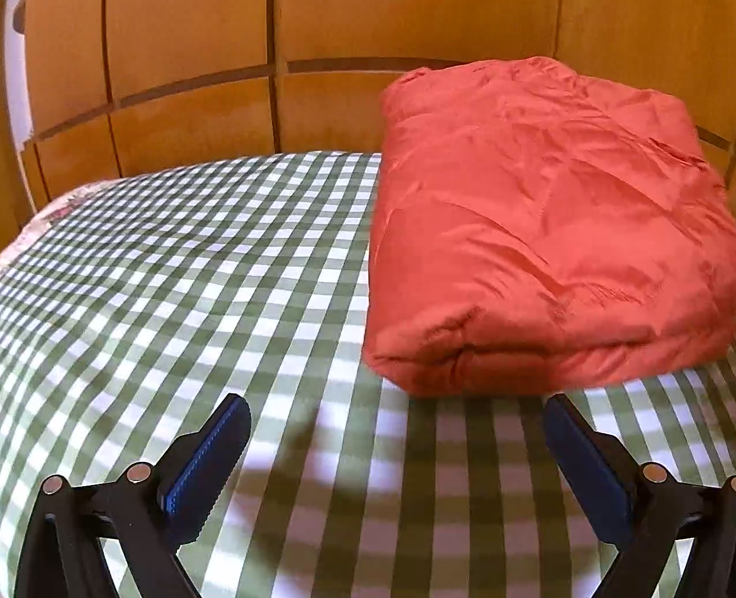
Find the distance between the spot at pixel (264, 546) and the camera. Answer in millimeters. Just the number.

125

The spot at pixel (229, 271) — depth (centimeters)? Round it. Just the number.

28

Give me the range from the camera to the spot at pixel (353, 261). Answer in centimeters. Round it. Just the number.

28

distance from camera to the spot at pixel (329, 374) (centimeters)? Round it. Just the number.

20

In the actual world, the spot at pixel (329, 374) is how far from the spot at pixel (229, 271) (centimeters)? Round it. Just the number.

14

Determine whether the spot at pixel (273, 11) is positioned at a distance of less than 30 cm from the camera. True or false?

False

